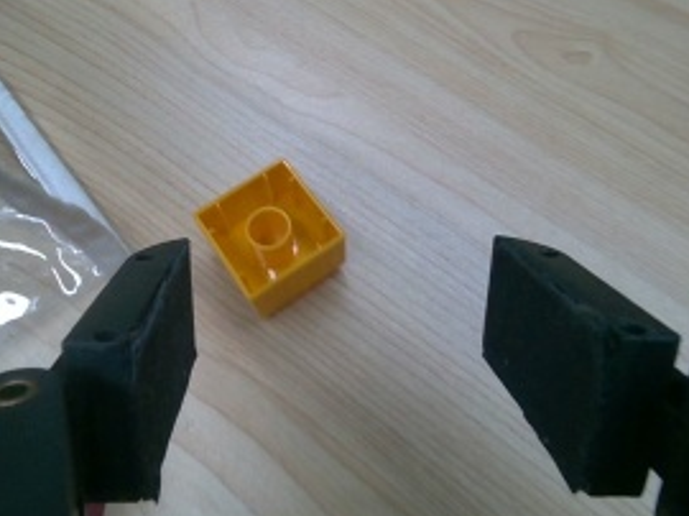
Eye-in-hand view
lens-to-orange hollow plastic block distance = 161 mm
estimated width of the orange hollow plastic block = 31 mm
